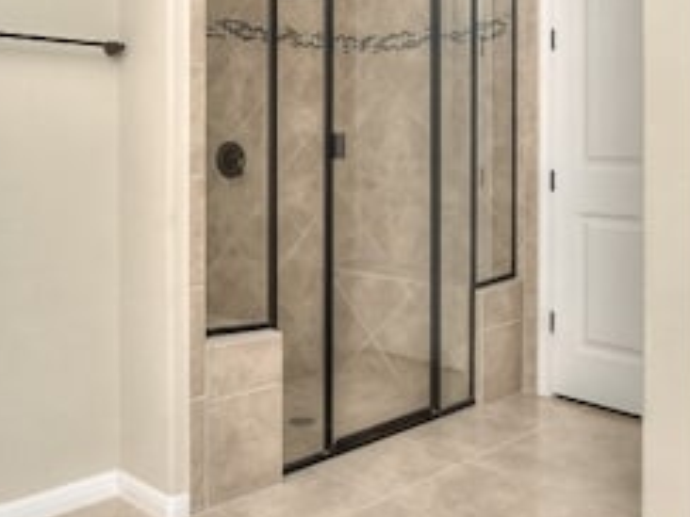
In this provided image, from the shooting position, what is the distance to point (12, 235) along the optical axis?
2.40 meters

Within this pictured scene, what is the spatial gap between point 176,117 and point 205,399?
83 centimetres

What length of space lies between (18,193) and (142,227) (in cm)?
37

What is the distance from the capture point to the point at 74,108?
8.17ft

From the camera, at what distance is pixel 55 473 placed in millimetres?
2588

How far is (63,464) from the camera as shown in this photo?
8.55ft

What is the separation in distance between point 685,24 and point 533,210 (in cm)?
168

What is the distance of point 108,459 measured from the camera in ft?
8.95

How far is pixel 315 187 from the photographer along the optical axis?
3039 mm

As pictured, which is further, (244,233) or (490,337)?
(490,337)

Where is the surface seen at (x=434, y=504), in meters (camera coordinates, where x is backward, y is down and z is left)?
(-2.77, 0.71, -0.25)

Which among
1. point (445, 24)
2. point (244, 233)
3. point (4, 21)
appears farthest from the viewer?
point (445, 24)

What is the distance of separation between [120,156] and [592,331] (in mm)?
2116

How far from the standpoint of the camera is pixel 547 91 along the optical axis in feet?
12.3

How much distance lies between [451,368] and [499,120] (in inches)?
42.1

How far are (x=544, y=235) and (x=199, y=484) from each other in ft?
6.28

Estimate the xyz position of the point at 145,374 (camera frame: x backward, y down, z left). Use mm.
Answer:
(-2633, 334, 597)

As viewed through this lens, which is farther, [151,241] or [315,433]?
[315,433]

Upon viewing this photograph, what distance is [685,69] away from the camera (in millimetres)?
2251

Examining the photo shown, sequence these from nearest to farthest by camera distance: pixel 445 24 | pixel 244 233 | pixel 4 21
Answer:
pixel 4 21, pixel 244 233, pixel 445 24

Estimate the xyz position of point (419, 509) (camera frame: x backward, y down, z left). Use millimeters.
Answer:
(-2724, 717, -206)

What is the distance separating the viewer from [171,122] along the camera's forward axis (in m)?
2.45
